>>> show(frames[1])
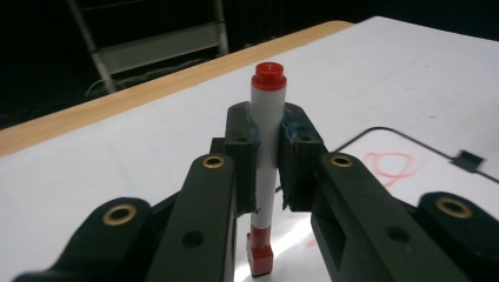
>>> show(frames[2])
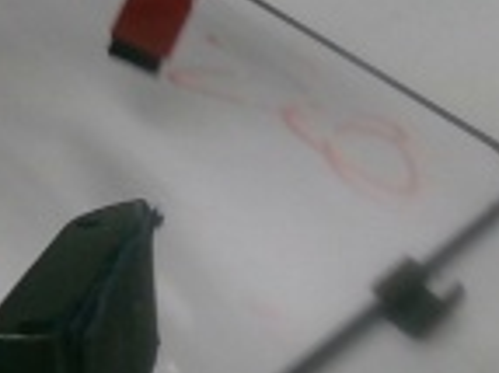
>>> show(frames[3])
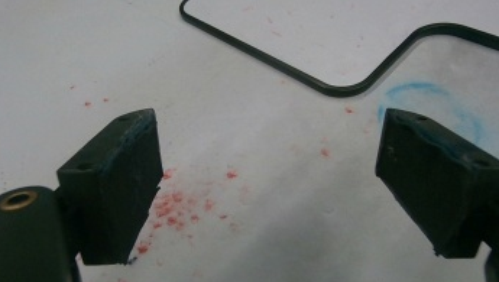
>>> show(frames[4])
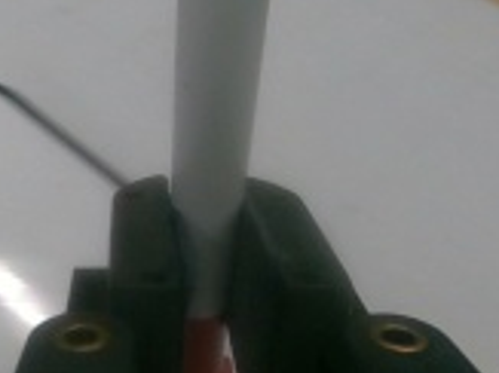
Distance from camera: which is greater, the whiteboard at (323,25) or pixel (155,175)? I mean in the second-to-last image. the whiteboard at (323,25)
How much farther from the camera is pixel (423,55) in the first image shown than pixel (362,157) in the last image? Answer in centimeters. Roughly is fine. 15cm
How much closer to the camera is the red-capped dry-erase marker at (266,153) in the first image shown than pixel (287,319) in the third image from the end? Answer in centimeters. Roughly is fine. 8cm
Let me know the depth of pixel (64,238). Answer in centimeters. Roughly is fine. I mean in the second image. 9cm
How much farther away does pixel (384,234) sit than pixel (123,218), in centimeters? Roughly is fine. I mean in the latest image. 10cm
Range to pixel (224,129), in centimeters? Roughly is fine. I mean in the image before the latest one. 17cm
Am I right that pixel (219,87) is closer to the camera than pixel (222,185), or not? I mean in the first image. nope
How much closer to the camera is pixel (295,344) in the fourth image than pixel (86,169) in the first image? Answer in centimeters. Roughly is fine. 15cm
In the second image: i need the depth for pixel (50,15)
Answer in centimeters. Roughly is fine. 28cm
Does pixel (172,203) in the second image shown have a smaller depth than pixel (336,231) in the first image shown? nope
